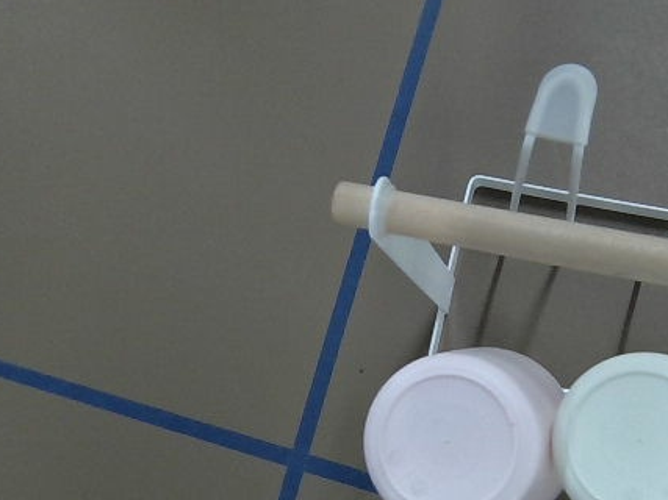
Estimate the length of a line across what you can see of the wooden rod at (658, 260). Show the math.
Real size ≈ 1.4 cm
Edge pixels: (655, 283), (663, 237)
Size in pixels = √((663 − 655)² + (283 − 237)²) = 47 px
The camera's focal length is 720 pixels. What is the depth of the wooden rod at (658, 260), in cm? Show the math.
Distance = focal length × real size / size in pixels = 720 × 1.4 / 47 = 21.4 cm
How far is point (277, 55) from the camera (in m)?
0.43
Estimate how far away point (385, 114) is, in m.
0.41
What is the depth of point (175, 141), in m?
0.43
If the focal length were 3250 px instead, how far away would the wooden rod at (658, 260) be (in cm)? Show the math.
Distance = focal length × real size / size in pixels = 3250 × 1.4 / 47 = 96.8 cm
